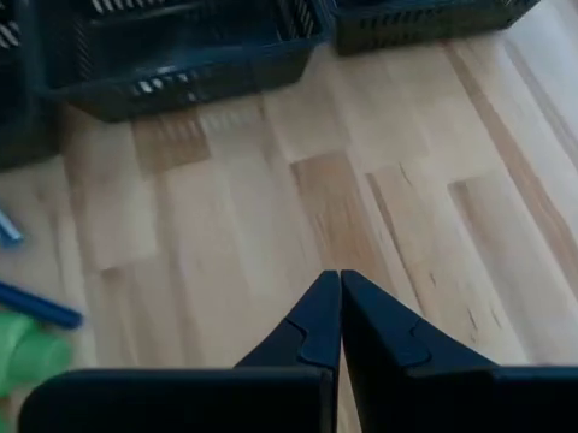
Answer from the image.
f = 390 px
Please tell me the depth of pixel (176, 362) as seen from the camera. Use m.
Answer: 0.205 meters.
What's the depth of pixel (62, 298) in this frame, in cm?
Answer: 21.5 centimeters.
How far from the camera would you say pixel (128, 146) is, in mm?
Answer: 247 millimeters.
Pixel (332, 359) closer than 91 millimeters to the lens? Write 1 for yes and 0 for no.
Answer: 1
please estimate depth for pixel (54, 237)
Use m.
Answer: 0.227 meters.
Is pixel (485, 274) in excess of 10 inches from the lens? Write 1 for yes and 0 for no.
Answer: 0
